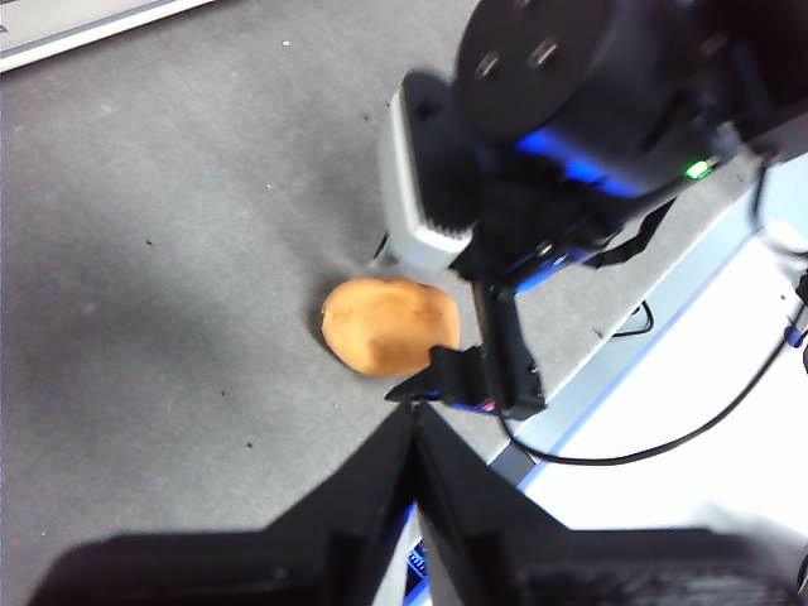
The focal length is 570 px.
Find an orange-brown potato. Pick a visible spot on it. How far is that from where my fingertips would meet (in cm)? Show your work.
Where the fingertips would meet: pixel (417, 441), depth ≈ 12.3 cm
Orange-brown potato: pixel (383, 325), depth ≈ 36.9 cm
Ahead = object depth - fingertip depth = 36.9 - 12.3 = 24.6 cm
Right of the fingertips ≈ -2.0 cm
Down from the fingertips ≈ -1.6 cm
Distance = sqrt(ahead^2 + right^2 + down^2) = sqrt(24.6^2 + (-2.0)^2 + (-1.6)^2) = 24.7 cm
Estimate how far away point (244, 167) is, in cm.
41.3
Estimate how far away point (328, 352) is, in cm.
38.6
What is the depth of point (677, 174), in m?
0.185
